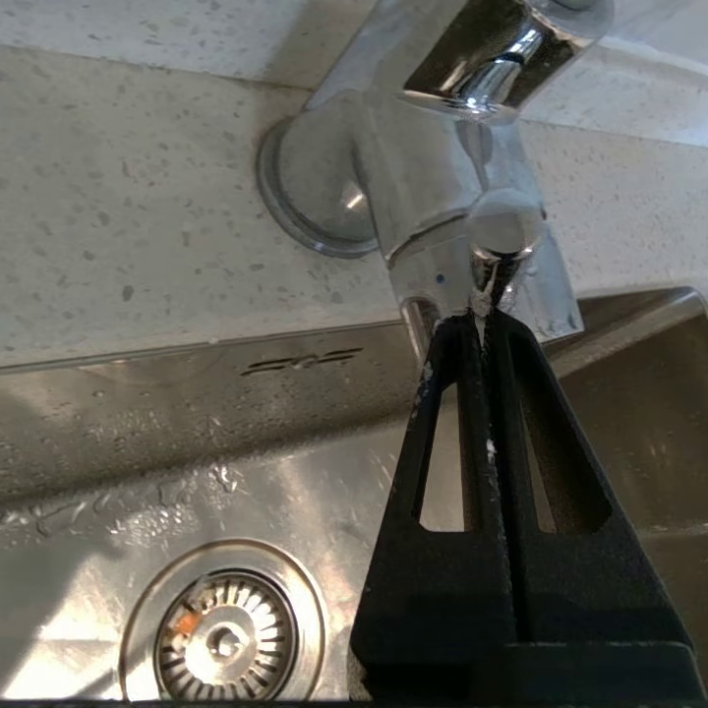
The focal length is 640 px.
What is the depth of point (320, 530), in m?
0.420
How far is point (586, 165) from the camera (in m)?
0.340
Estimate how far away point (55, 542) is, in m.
0.337
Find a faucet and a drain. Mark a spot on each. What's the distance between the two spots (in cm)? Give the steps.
Faucet: pixel (396, 175), depth: about 17.1 cm
Drain: pixel (225, 632), depth: about 37.2 cm
Gap in the image plane: about 23.3 cm
Depth gap = 37.2 - 17.1 = 20.1 cm
Total distance = sqrt(gap in the image plane^2 + depth gap^2) = sqrt(23.3^2 + 20.1^2) = 30.8 cm
